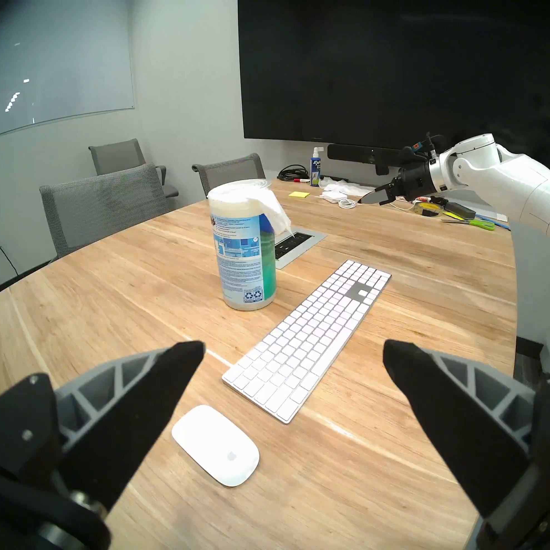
camera to the white mouse at column 210, row 438 distance pls
(A) 1090 mm
(B) 2132 mm
(C) 557 mm
(D) 285 mm
(D)
Planning a pinch grasp: is the white mouse at column 210, row 438 narrower than the 100 mm finger gap?
(A) No
(B) Yes
(B)
In the actual world, the keyboard at column 284, row 367 is how far from the white mouse at column 210, row 438?
(A) 67 mm
(B) 280 mm
(C) 137 mm
(C)
What's the distance to the keyboard at column 284, row 367 from the camera position?
(A) 54 mm
(B) 200 mm
(C) 384 mm
(D) 104 mm
(C)
